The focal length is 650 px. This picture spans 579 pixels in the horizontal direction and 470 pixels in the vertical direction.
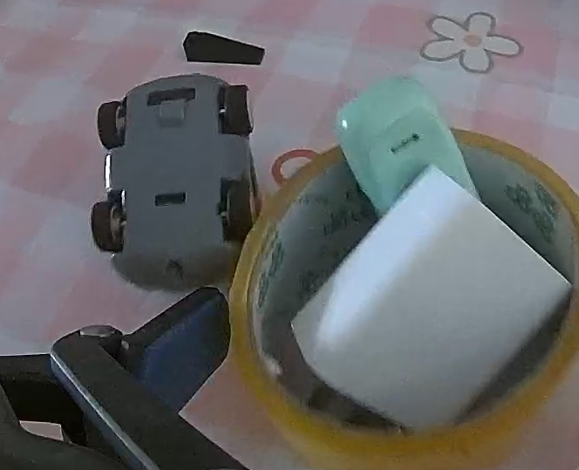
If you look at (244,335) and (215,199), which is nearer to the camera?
(244,335)

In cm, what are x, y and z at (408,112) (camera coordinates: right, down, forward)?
(2.7, -2.8, 14.5)

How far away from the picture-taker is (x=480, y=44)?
9.41 inches

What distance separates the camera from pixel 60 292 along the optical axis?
20.2 centimetres

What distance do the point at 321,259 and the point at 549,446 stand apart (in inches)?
3.02

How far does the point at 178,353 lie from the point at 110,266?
10.3cm

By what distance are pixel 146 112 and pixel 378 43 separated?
11.3cm

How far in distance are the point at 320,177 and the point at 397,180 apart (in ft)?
0.07

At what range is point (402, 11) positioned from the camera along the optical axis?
0.26 m

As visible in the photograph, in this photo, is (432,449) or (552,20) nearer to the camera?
(432,449)

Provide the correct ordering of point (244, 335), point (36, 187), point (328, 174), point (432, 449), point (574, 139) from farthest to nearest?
point (36, 187) → point (574, 139) → point (328, 174) → point (244, 335) → point (432, 449)

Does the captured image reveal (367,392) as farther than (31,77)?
No

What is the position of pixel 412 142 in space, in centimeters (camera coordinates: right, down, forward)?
(2.8, -2.1, 14.5)

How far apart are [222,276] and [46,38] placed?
0.18 metres

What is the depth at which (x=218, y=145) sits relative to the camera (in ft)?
0.55

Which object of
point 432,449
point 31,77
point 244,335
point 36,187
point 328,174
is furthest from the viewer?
point 31,77

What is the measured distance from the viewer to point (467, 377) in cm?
13.2

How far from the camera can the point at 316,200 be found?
0.16 metres

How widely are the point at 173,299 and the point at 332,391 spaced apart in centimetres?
7.4

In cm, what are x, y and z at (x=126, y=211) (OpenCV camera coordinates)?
(-4.3, -0.5, 16.7)

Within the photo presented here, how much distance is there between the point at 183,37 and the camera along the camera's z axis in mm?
265

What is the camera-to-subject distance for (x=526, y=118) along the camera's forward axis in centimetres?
21.5

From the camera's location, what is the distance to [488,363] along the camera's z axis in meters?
0.13
